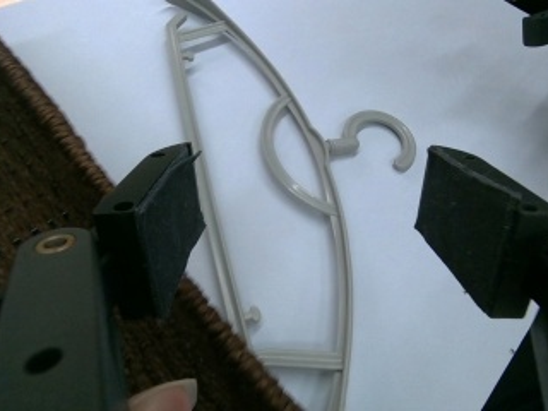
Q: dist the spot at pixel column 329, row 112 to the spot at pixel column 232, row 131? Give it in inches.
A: 3.5
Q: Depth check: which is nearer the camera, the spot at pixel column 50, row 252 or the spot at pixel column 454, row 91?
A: spot at pixel column 50, row 252
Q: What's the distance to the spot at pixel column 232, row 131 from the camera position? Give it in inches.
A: 11.9
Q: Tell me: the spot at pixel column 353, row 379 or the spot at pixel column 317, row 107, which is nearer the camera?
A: spot at pixel column 353, row 379
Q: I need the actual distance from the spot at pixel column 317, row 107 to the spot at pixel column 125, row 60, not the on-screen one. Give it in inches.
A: 6.8
